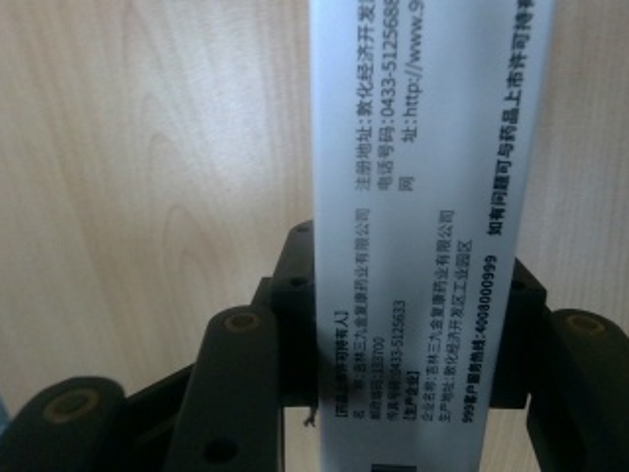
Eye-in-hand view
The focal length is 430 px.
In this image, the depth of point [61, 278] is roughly 21 cm.
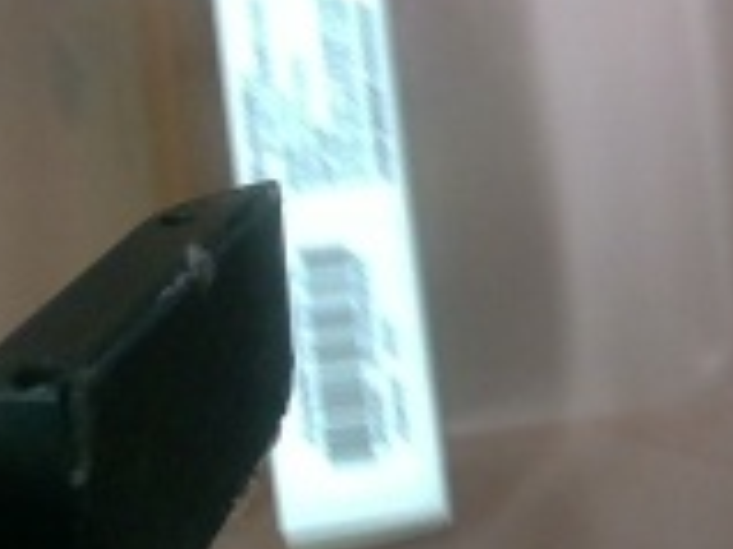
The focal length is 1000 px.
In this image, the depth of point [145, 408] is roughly 8 cm.
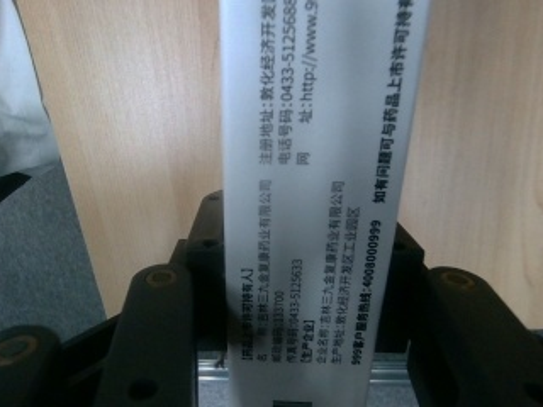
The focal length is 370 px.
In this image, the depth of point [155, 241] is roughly 29 cm.
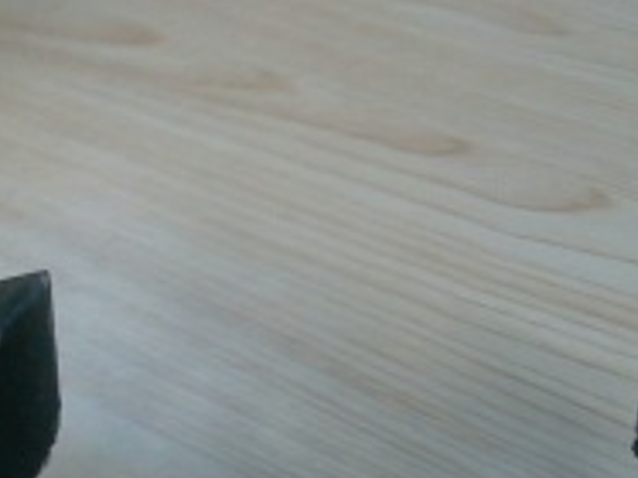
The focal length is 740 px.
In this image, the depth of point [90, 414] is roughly 13 cm.
